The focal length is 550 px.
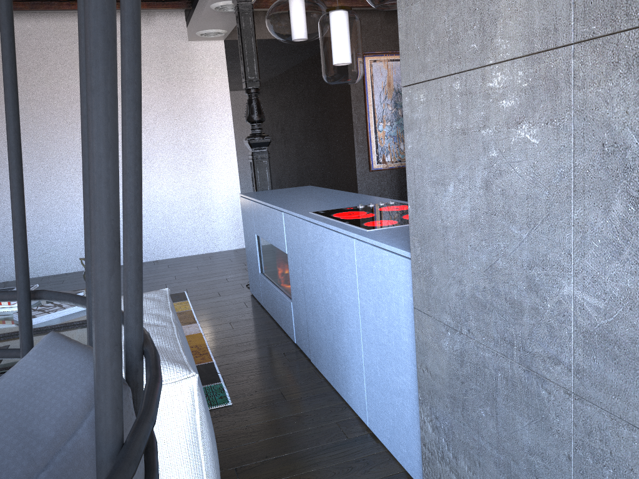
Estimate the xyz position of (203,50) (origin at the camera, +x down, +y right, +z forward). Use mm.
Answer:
(-2178, -1306, 6245)

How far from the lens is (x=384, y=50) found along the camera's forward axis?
6.93 meters

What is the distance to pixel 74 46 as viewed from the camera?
19.1 feet

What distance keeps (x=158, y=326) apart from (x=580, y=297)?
1.31 m

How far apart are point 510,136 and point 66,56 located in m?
5.82

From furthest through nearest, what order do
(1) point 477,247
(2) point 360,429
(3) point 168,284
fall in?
(3) point 168,284, (2) point 360,429, (1) point 477,247

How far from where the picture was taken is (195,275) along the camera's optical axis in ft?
17.9

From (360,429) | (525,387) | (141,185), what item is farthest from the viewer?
(360,429)

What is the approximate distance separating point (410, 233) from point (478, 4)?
686 millimetres

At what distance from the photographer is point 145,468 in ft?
1.07

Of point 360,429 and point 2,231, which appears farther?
point 2,231

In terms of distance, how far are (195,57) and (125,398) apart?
6424 millimetres

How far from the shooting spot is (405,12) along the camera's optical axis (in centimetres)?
153

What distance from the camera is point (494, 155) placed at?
1243 millimetres

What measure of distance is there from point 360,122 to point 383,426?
532 cm

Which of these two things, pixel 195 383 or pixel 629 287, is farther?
pixel 195 383

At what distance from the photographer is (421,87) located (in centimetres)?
150

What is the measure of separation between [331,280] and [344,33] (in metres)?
1.11

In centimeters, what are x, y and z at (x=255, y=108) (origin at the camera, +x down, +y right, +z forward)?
(-112, -53, 460)

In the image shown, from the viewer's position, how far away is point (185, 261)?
244 inches

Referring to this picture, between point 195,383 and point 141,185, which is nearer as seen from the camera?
point 141,185

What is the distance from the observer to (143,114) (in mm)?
6142

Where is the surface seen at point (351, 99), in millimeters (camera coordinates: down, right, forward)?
(-1791, 393, 6897)
